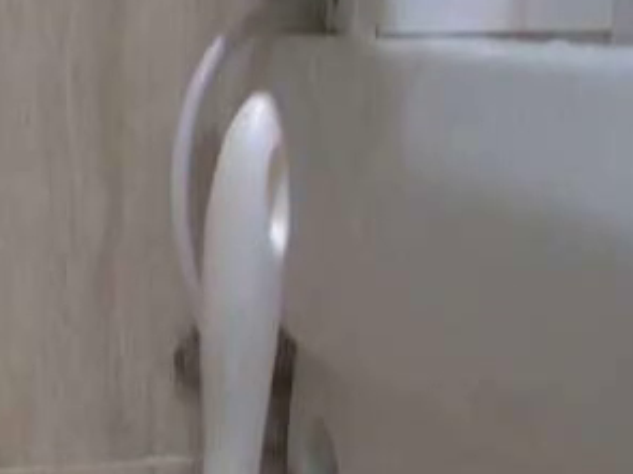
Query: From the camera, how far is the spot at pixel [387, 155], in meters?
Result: 0.436
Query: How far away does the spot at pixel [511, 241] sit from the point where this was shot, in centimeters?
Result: 36.4
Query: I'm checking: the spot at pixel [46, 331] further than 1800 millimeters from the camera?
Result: Nope
